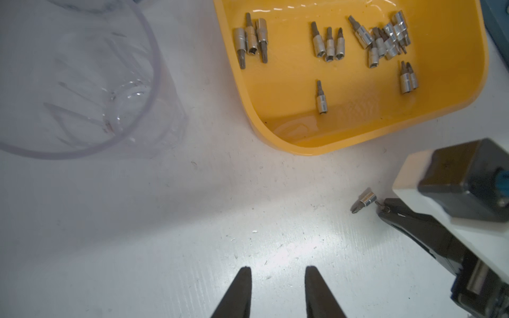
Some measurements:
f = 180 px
[request] Determine how far the end effector tips are from the shallow yellow plastic storage box at [370, 109]. Answer in centimetres. Roughly is fine. Spell it out.
[reply] twenty-two centimetres
